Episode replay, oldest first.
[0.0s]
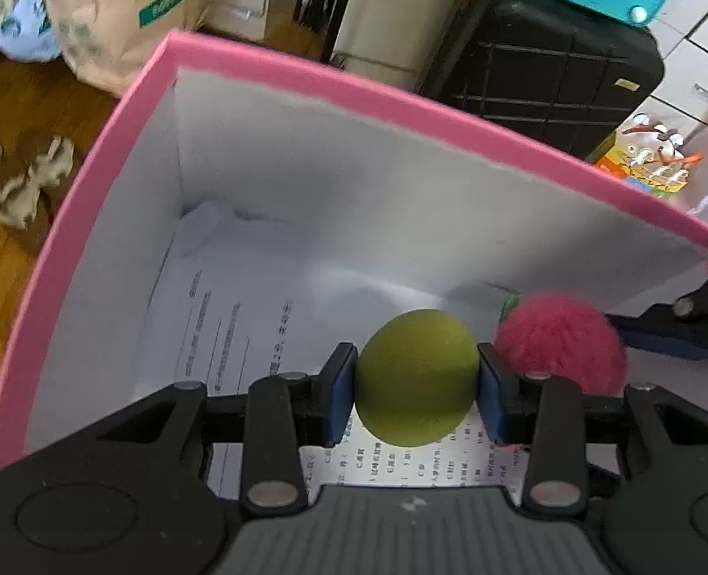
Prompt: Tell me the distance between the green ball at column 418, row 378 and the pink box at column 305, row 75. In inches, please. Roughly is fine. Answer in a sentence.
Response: The Euclidean distance from the green ball at column 418, row 378 to the pink box at column 305, row 75 measures 3in.

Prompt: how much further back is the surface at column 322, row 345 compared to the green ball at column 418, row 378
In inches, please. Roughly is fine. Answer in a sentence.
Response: The depth of the surface at column 322, row 345 minus the depth of the green ball at column 418, row 378 comes out to 3in.

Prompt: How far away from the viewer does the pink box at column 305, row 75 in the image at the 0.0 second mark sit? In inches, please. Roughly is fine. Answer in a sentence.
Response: The pink box at column 305, row 75 in the image at the 0.0 second mark is at a depth of 5in.

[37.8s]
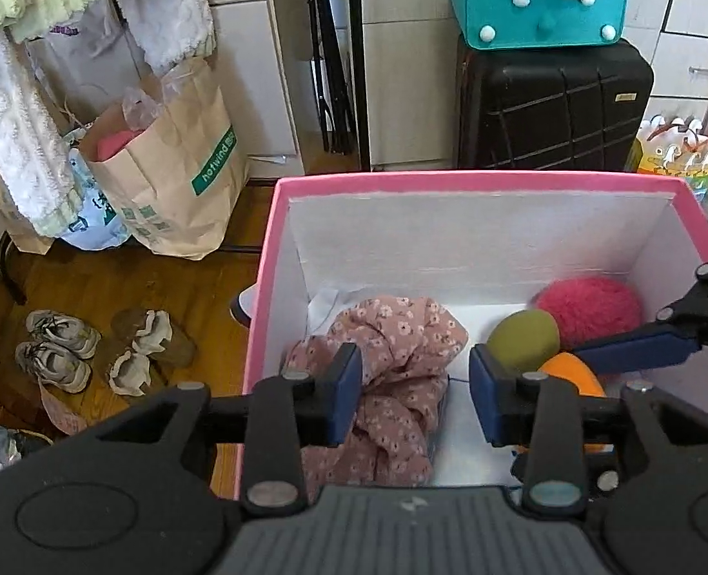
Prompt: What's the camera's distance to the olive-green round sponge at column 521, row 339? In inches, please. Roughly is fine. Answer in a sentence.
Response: Looking through the camera, the olive-green round sponge at column 521, row 339 is about 9in away.

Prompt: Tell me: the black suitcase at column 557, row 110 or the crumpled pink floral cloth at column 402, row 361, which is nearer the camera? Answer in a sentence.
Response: When the black suitcase at column 557, row 110 and the crumpled pink floral cloth at column 402, row 361 are compared by distance to the camera, the closer is the crumpled pink floral cloth.

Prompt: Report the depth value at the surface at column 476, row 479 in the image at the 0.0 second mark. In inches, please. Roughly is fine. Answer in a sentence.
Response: Judging by eye, the surface at column 476, row 479 in the image at the 0.0 second mark is 8in from the camera.

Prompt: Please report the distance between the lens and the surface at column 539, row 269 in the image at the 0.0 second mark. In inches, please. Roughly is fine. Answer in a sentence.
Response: Along the camera's viewing axis, the surface at column 539, row 269 in the image at the 0.0 second mark is 7in out.

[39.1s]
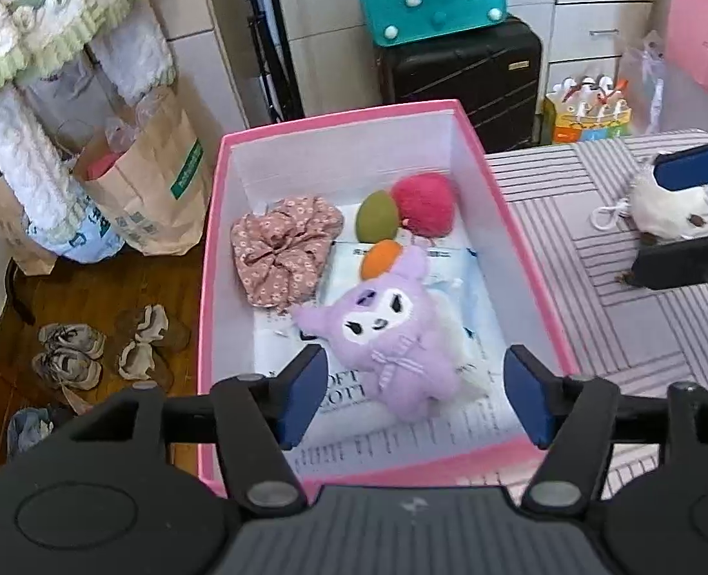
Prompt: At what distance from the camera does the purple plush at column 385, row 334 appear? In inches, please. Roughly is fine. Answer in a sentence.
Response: The range from the camera to the purple plush at column 385, row 334 is 12in.

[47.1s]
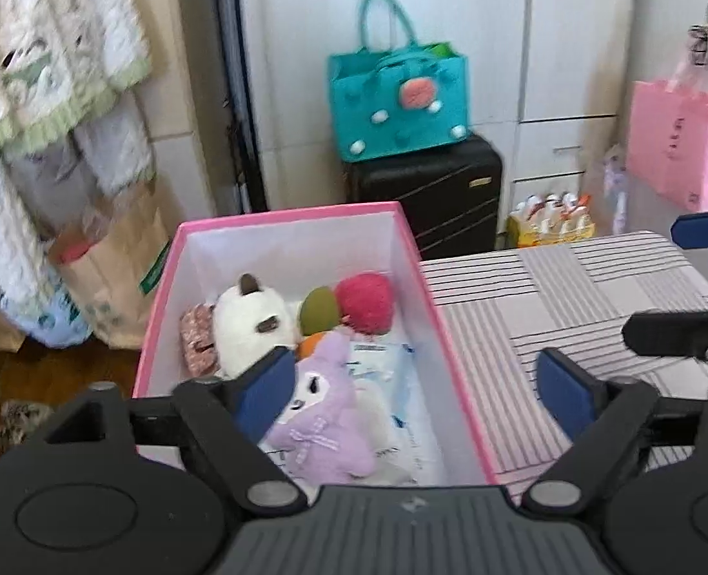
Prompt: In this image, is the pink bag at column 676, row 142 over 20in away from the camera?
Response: Yep

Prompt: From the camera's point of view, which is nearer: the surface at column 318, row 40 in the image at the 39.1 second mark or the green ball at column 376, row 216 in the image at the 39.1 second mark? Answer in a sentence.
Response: Between the green ball at column 376, row 216 in the image at the 39.1 second mark and the surface at column 318, row 40 in the image at the 39.1 second mark, the nearer to the camera turns out to be the green ball at column 376, row 216 in the image at the 39.1 second mark.

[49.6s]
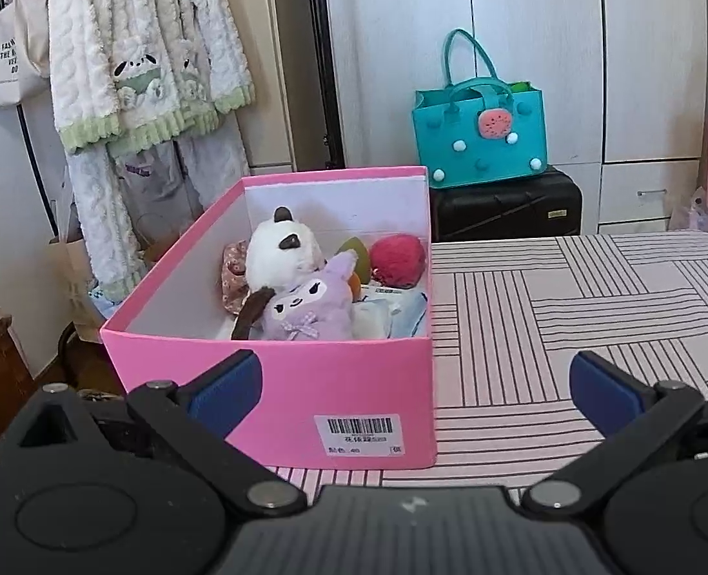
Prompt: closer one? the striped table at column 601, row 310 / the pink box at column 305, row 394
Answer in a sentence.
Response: Of the striped table at column 601, row 310 and the pink box at column 305, row 394, the lower depth value goes to the pink box.

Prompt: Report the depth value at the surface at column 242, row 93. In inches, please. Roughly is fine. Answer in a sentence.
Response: The distance between the lens and the surface at column 242, row 93 is 44in.

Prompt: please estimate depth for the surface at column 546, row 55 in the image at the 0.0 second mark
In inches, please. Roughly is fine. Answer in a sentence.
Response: The z-distance from the camera to the surface at column 546, row 55 in the image at the 0.0 second mark is 25in.

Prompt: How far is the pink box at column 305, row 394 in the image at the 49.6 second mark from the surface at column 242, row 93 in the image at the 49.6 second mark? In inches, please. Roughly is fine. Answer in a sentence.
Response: The surface at column 242, row 93 in the image at the 49.6 second mark lies at a distance from the pink box at column 305, row 394 in the image at the 49.6 second mark of about 41in.

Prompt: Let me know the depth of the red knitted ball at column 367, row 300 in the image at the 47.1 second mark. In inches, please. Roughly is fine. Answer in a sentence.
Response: The camera depth at the red knitted ball at column 367, row 300 in the image at the 47.1 second mark is 18in.

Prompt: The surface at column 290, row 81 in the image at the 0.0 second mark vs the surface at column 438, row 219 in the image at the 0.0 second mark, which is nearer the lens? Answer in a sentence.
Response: Looking at the surface at column 290, row 81 in the image at the 0.0 second mark and the surface at column 438, row 219 in the image at the 0.0 second mark, what sits nearer the lens is the surface at column 290, row 81 in the image at the 0.0 second mark.

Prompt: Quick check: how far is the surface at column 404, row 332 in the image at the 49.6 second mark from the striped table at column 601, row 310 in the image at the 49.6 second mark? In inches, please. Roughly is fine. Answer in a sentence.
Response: The segment joining the surface at column 404, row 332 in the image at the 49.6 second mark and the striped table at column 601, row 310 in the image at the 49.6 second mark has a length of 7in.

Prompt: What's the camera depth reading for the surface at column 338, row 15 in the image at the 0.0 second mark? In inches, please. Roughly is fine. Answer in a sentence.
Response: Seen from the camera, the surface at column 338, row 15 in the image at the 0.0 second mark lies at a depth of 26in.

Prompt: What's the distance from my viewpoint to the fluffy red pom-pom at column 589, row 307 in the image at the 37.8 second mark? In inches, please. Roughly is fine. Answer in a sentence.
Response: The distance between the lens and the fluffy red pom-pom at column 589, row 307 in the image at the 37.8 second mark is 9in.

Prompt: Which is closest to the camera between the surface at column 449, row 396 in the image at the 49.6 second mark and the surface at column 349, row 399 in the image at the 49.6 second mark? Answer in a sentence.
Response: When the surface at column 449, row 396 in the image at the 49.6 second mark and the surface at column 349, row 399 in the image at the 49.6 second mark are compared by distance to the camera, the closer is the surface at column 349, row 399 in the image at the 49.6 second mark.

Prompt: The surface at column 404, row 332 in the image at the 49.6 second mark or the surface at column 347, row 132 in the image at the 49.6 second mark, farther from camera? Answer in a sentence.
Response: Between the surface at column 404, row 332 in the image at the 49.6 second mark and the surface at column 347, row 132 in the image at the 49.6 second mark, the greater distance from the camera belongs to the surface at column 347, row 132 in the image at the 49.6 second mark.

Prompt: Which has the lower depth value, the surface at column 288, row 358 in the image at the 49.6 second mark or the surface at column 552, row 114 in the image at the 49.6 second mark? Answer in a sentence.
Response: Of the surface at column 552, row 114 in the image at the 49.6 second mark and the surface at column 288, row 358 in the image at the 49.6 second mark, the one nearer the lens is the surface at column 288, row 358 in the image at the 49.6 second mark.

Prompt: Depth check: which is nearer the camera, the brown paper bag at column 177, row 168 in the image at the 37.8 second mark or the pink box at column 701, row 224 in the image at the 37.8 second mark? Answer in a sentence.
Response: Comparing the brown paper bag at column 177, row 168 in the image at the 37.8 second mark and the pink box at column 701, row 224 in the image at the 37.8 second mark, the smaller distance from the camera belongs to the pink box.

